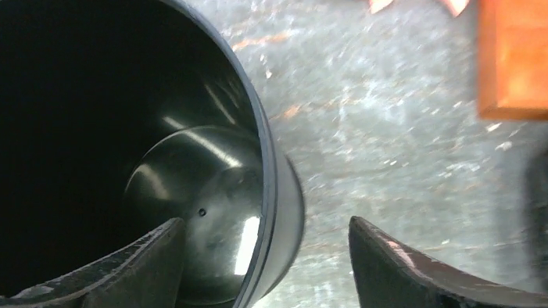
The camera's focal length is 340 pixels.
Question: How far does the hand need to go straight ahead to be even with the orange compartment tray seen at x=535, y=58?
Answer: 26.7 centimeters.

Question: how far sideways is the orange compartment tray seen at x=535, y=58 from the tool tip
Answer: Right by 30.4 centimeters.

